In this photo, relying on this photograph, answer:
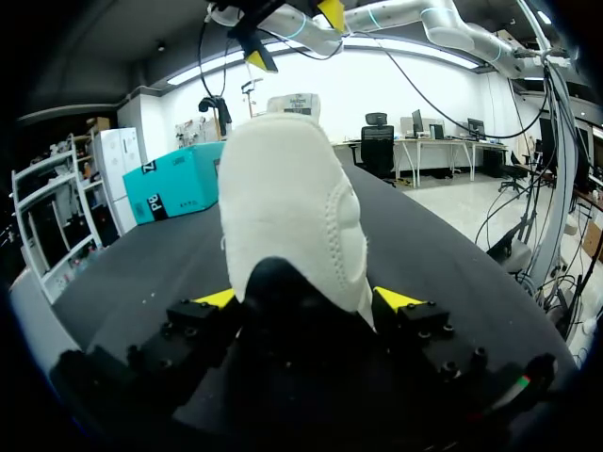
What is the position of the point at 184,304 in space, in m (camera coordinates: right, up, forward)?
(-0.053, -0.036, 0.070)

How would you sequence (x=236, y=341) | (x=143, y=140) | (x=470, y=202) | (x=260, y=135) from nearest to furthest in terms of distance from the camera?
(x=260, y=135)
(x=236, y=341)
(x=470, y=202)
(x=143, y=140)

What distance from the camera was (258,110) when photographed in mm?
2806

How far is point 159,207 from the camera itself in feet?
1.362

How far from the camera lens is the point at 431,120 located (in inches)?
111.23

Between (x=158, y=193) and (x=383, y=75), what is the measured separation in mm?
3776

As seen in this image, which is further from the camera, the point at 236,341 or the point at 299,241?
the point at 236,341

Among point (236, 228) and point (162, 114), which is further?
point (162, 114)

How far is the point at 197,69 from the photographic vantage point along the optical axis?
2172mm

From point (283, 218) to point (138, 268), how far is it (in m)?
0.283

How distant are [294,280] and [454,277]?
139 mm

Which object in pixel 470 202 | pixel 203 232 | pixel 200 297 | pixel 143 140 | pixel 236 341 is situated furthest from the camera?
pixel 143 140

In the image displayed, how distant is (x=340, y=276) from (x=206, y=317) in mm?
56

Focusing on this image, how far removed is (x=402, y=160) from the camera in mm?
3164

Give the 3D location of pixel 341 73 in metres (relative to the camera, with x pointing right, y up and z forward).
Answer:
(0.602, 2.491, 2.625)

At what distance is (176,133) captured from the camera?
9.928 ft

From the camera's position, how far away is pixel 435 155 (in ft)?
10.087

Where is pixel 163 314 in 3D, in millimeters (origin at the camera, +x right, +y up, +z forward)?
(-129, -84, 131)

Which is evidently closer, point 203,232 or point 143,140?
point 203,232

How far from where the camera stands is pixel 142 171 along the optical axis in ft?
1.222

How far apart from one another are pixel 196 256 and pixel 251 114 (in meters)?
2.500

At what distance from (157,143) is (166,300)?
4.191 meters

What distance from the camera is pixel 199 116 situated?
2929mm
